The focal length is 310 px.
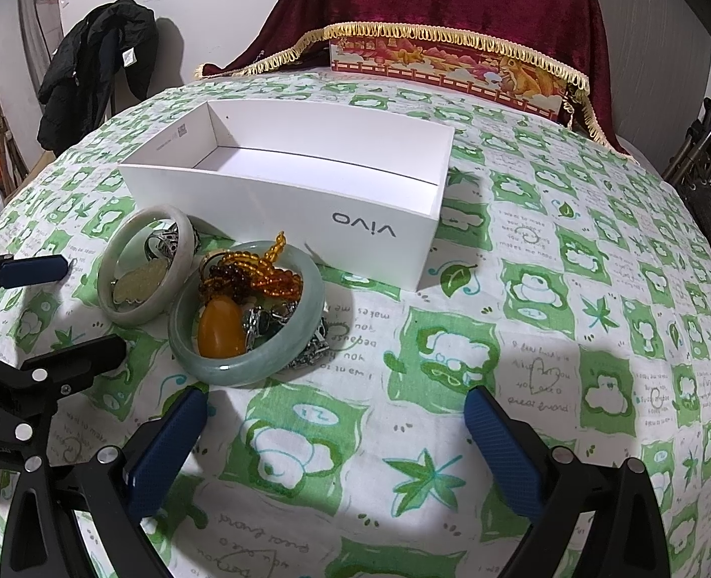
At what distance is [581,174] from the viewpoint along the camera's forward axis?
244 mm

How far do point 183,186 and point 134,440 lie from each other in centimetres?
12.5

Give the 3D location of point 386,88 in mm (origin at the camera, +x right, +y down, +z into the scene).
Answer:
(44, -258, 334)

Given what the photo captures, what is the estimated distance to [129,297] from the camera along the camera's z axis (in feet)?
0.416

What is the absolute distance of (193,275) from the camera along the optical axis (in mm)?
129

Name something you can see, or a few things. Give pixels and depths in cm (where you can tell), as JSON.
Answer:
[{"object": "pale jade bangle", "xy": [137, 318]}, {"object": "empty white box", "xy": [363, 226], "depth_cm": 12.2}, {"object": "gourd-shaped pendant", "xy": [142, 283], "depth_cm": 12.9}, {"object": "green jade bangle", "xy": [237, 372]}, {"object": "amber stone", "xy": [222, 334], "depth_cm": 11.3}, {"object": "black jacket", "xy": [97, 61]}]

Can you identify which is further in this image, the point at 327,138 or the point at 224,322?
the point at 327,138

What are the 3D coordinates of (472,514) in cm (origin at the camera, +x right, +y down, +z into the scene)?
(4.3, 7.8, 8.1)

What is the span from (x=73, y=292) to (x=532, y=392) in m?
0.254

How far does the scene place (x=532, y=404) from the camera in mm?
108

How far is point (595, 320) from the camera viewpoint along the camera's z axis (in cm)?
13.3

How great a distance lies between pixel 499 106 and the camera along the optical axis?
34.0 cm

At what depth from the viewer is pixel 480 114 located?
1.002 ft

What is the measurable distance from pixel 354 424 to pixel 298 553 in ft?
0.169

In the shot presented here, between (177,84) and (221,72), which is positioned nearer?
(221,72)

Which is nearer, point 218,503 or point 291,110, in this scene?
point 218,503

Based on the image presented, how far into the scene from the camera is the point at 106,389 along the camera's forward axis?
9.9 cm
